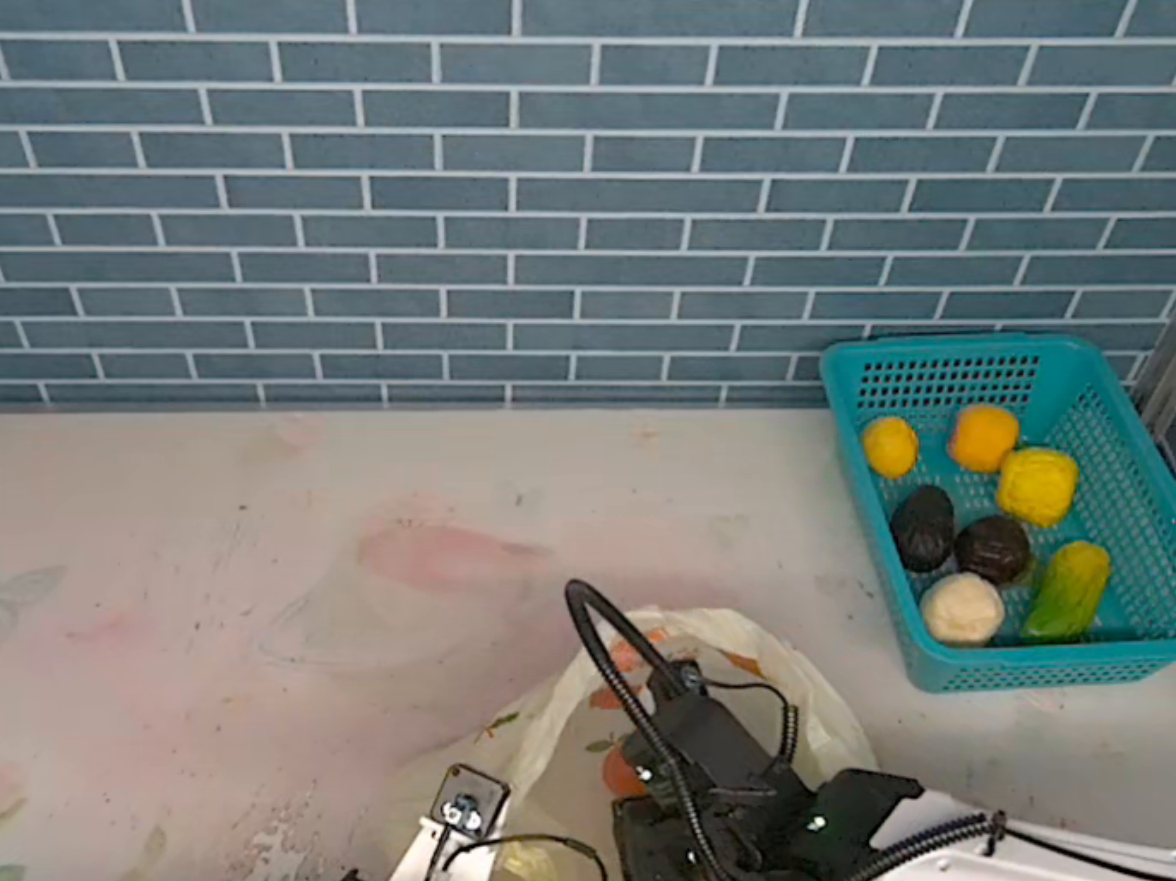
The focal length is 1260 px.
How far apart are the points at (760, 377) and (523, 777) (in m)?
0.661
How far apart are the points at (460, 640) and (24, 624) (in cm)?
37.4
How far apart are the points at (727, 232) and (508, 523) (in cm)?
32.6
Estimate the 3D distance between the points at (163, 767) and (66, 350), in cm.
45.7
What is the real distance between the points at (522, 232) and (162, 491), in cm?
41.1
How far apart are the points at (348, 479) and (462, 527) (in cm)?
12.3
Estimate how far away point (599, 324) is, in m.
1.205
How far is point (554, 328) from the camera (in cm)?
120.7
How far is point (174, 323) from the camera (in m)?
1.202
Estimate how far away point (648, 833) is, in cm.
79.2
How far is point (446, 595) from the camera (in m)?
1.109
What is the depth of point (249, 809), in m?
0.970
